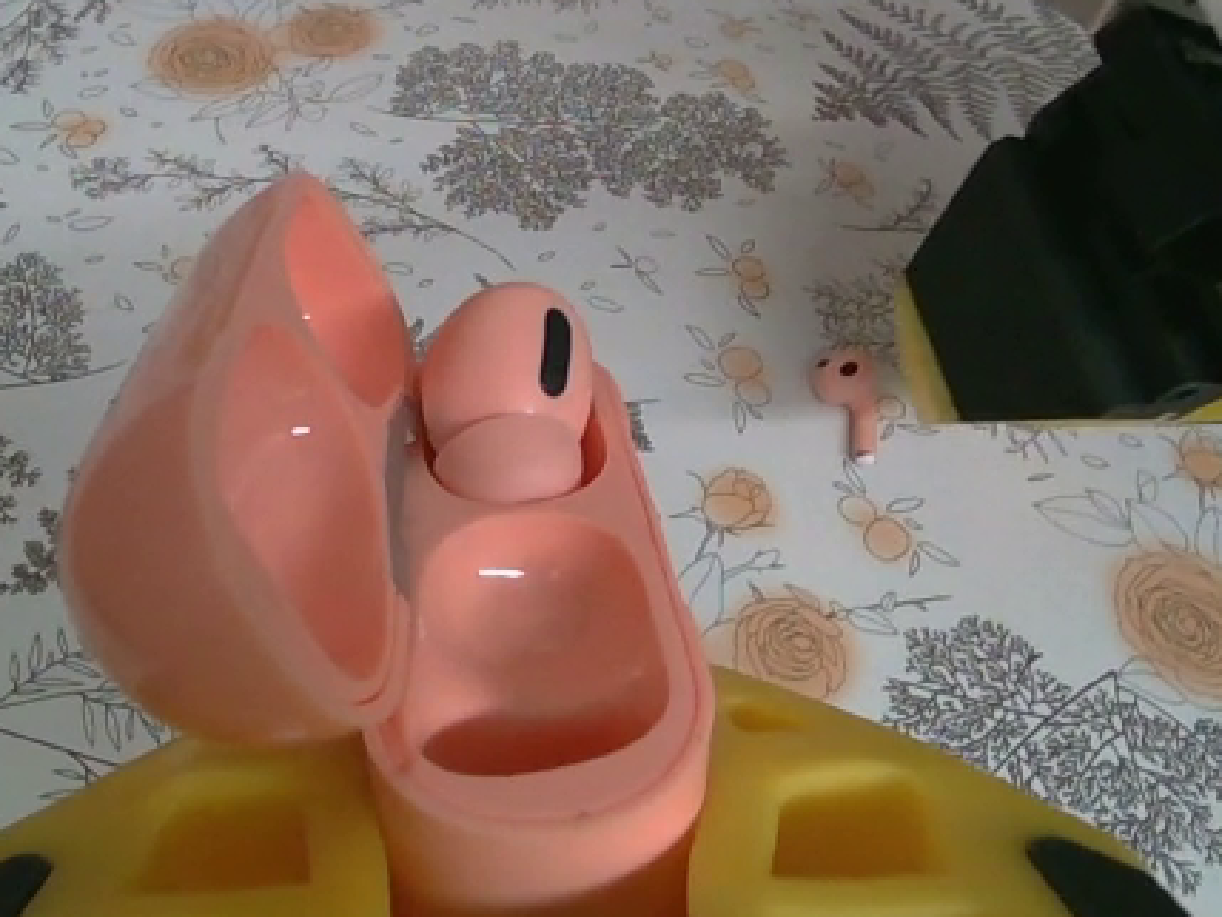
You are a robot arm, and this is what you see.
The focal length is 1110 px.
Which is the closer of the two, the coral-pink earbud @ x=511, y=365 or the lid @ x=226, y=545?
The lid

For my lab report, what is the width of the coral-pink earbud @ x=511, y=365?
1.4 centimeters

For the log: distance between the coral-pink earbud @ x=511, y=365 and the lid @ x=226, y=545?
3.9 centimeters

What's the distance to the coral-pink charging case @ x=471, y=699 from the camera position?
7.0 centimeters

